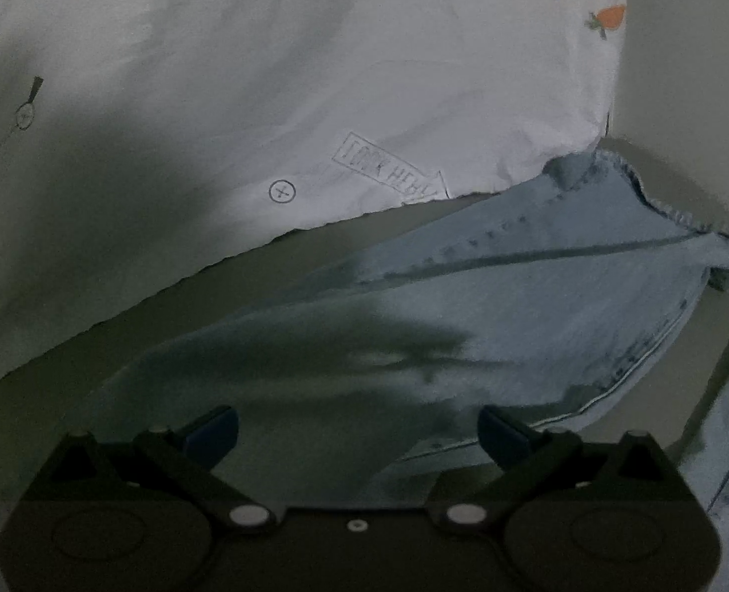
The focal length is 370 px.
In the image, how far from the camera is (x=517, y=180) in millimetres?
400

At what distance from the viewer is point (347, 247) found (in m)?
0.37

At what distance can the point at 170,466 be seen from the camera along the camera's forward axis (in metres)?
0.07

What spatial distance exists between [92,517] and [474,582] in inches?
2.46

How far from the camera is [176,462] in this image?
6.9 cm

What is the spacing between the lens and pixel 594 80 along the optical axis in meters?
0.33

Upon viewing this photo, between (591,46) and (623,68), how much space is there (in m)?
0.11

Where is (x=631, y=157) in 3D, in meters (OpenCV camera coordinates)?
(0.411, -0.219, 0.432)

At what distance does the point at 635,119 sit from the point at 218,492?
2.026 feet

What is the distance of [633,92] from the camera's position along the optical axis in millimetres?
364

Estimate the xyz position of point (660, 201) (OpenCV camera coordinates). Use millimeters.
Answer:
(414, -139, 382)

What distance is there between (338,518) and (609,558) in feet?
0.15

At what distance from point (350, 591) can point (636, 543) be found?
46mm

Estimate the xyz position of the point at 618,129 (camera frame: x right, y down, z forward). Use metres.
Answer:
(0.391, -0.262, 0.427)

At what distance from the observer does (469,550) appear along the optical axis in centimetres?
4.4

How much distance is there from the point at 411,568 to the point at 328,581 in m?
0.01

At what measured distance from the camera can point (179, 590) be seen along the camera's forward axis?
3.2 centimetres

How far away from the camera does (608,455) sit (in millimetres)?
68
